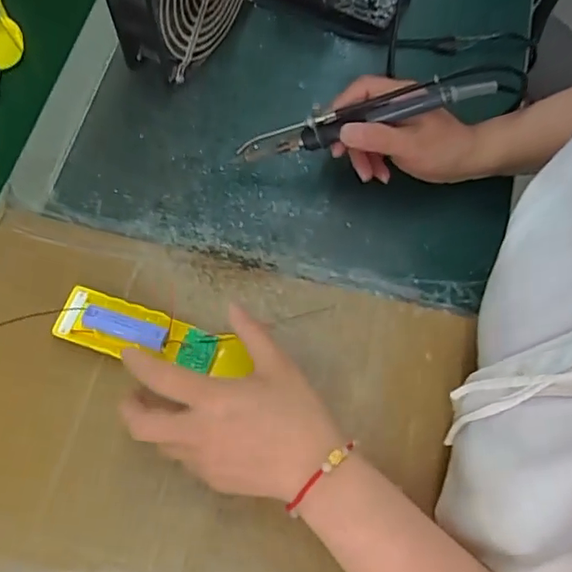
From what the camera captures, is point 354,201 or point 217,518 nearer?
point 217,518

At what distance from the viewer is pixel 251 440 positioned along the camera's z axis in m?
0.305

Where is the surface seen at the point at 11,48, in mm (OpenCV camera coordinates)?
(-244, -211, 460)

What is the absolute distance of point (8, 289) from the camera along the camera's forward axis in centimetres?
41.3

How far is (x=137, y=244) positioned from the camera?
0.436 meters

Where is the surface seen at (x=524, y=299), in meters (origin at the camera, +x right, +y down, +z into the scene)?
(0.129, 0.008, 0.296)

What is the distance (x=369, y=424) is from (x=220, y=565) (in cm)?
14.0

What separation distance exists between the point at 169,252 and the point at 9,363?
14.8cm

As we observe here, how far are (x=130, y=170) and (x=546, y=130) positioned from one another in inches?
13.20

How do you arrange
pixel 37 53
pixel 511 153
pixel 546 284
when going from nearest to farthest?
pixel 546 284 → pixel 511 153 → pixel 37 53

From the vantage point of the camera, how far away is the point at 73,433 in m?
0.380

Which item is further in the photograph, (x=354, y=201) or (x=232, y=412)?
(x=354, y=201)

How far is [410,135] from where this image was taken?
41.2 cm

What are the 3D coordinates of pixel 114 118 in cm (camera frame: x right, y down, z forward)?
(-15.3, -15.0, 46.6)

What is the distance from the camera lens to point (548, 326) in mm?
274

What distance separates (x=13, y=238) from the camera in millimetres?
424

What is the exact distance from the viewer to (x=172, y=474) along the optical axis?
37.0 centimetres

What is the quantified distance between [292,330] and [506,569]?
205 mm

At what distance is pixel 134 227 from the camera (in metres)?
0.445

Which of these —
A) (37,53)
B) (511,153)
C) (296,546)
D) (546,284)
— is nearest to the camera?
(546,284)

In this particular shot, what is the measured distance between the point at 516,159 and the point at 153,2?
0.303 meters

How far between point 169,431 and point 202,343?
0.258 ft

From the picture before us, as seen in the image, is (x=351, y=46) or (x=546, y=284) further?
(x=351, y=46)
